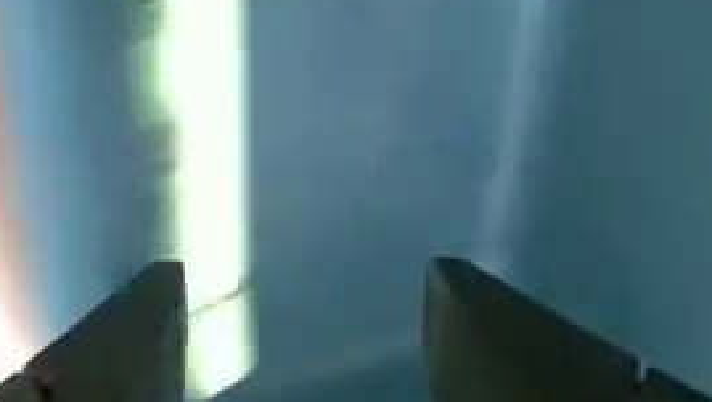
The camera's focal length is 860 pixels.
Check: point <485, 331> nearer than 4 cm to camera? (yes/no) No
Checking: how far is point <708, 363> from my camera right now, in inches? That's 8.1 in.
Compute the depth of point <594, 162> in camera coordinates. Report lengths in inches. 8.4 in, roughly.
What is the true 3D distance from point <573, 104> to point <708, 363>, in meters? Around 0.064 m, point to point.
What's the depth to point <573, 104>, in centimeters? I'd estimate 21.2 cm.
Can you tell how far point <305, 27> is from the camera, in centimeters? Around 18.5 cm.
